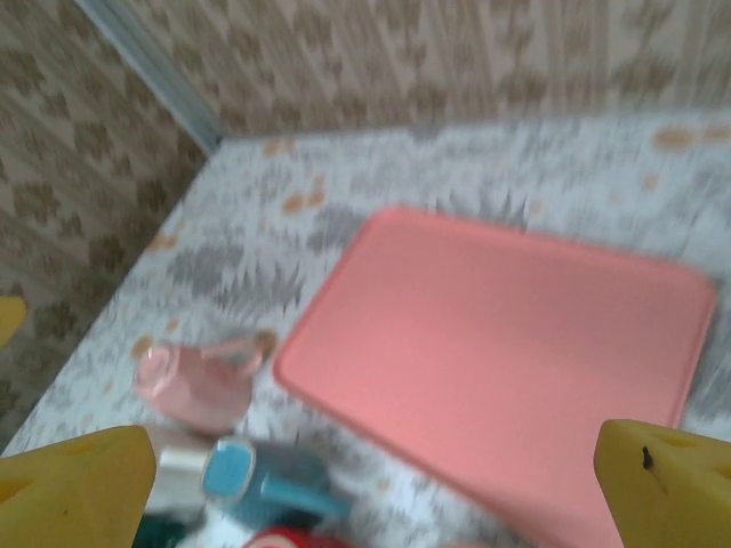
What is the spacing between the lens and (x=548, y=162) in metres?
0.54

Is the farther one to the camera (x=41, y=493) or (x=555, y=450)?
(x=555, y=450)

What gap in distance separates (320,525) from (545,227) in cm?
38.0

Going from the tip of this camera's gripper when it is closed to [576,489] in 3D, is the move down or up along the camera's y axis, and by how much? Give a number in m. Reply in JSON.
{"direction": "down", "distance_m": 0.132}

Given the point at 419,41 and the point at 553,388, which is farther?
the point at 419,41

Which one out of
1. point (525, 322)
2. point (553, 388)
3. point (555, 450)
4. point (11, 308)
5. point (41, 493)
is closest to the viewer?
point (41, 493)

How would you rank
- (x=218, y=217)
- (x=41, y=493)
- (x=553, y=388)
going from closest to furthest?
(x=41, y=493)
(x=553, y=388)
(x=218, y=217)

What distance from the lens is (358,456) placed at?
16.91 inches

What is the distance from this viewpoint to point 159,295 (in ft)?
2.28

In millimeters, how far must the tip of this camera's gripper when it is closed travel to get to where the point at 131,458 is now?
48

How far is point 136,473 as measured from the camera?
88 millimetres

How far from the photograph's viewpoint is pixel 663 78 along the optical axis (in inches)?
20.55

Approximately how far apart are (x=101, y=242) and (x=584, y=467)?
0.81 meters

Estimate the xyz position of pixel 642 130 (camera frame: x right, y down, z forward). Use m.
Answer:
(0.320, -0.167, 0.516)

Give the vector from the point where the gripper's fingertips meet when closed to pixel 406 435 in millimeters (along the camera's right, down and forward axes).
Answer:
(34, 117, 327)

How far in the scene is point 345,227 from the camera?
2.025ft

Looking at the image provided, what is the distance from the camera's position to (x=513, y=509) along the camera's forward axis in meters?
0.35

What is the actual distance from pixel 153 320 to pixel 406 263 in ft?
1.30

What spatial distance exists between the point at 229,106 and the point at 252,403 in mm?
614

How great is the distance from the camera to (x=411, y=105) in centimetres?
69.9

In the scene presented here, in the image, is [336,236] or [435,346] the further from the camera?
[336,236]

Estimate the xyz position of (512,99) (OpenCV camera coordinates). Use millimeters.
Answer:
(201, -244, 622)

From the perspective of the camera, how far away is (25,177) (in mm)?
684

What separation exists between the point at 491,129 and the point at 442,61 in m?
0.12

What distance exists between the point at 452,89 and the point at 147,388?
21.73 inches

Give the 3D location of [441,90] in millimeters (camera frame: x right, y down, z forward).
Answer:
(107, -270, 656)

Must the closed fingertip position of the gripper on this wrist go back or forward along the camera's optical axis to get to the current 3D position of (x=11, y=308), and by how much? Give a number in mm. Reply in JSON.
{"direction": "forward", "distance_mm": 207}
